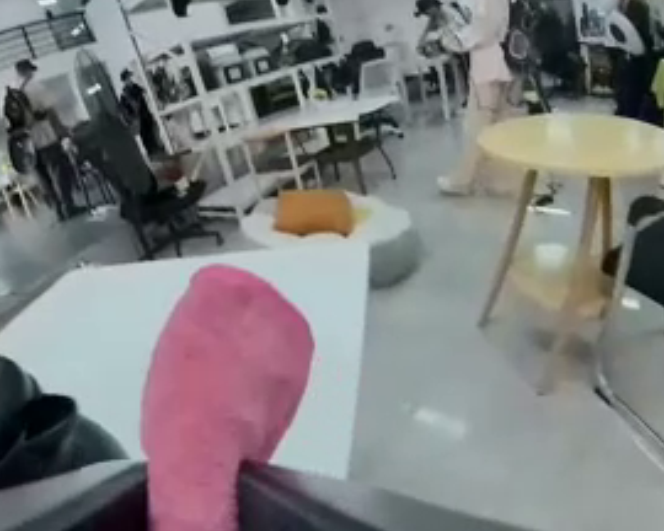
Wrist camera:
Q1. What's the depth to the spot at pixel <502, 497>? Give it in millimeters. Return JSON.
A1. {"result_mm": 958}

Q2. what depth is the spot at pixel <84, 340> at
Give it in millimeters. Return JSON.
A2. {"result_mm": 499}

Q3. i need the depth for the spot at pixel <397, 369>
Give it in millimeters. Return JSON.
A3. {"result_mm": 1416}

Q4. Figure out whether the spot at pixel <313, 47> or the spot at pixel <138, 355> is nearer the camera. Return JSON.
A4. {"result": "spot at pixel <138, 355>"}

Q5. Work out how far the spot at pixel <384, 212> is from the camera's viewpoint. Give it in millimeters. Return JSON.
A5. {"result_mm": 2024}

